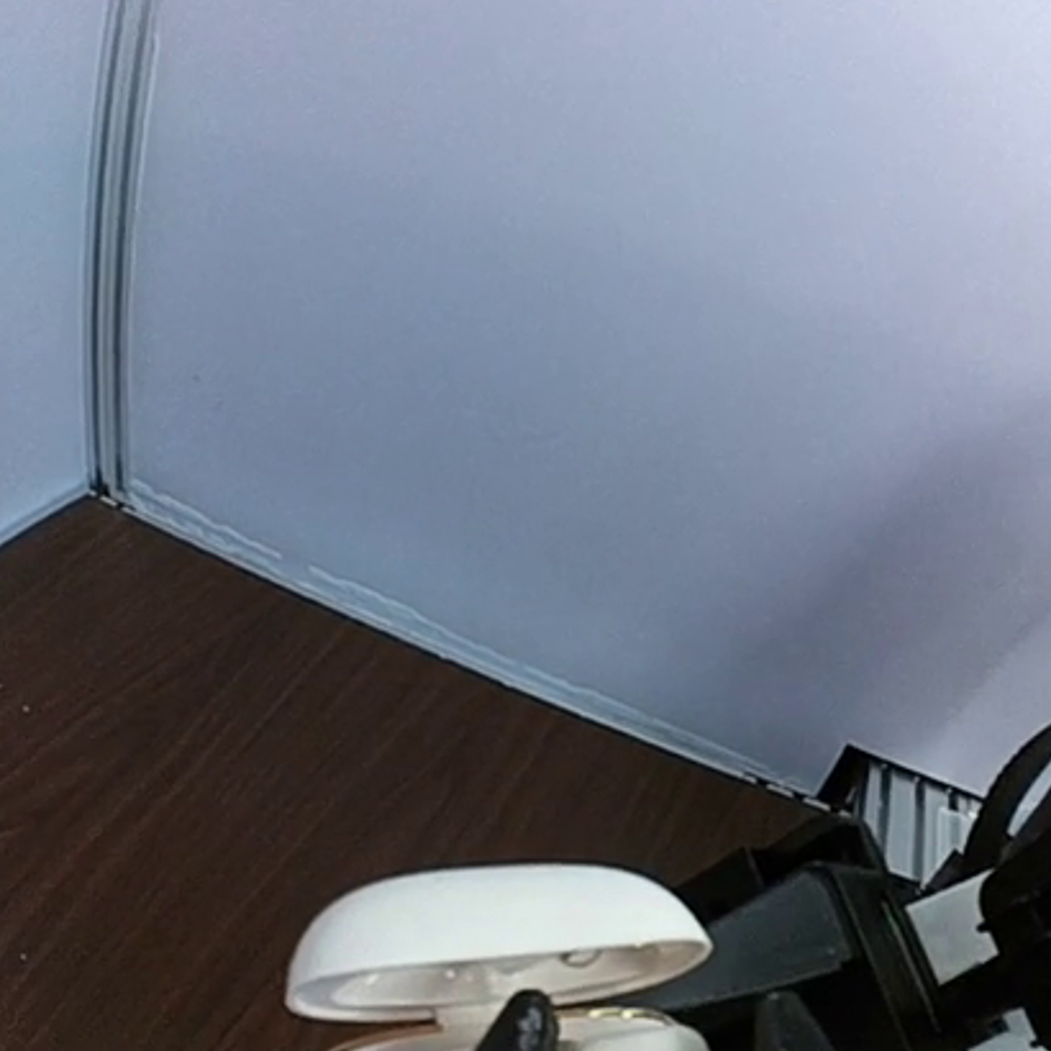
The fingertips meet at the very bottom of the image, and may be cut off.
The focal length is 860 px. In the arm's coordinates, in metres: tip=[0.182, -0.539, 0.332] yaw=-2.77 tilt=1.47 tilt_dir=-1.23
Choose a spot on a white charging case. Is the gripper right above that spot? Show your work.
White charging case: at (426, 954)
Where the gripper would land: (653, 1034)
Offset right in the picture ≈ -0.027 m
Offset up in the picture ≈ 0.001 m
Picture right, in the arm's axes = (cos(yaw), sin(yaw)) = (cos(-2.77), sin(-2.77)) = (-0.932, -0.363)
Picture up, in the arm's axes = (-sin(yaw), cos(yaw)) = (0.363, -0.932)
Move = offset right * picture right + offset up * picture up = -0.027 * (-0.932, -0.363) + 0.001 * (0.363, -0.932) = (0.026, 0.009) m
New position = tip + move = (0.182, -0.539) + (0.026, 0.009) = (0.208, -0.530) m
Length of the move = sqrt(0.026^2 + 0.009^2) = 0.028 m
Lined up (within 0.02 m)? 0.028 >= 0.02, so no
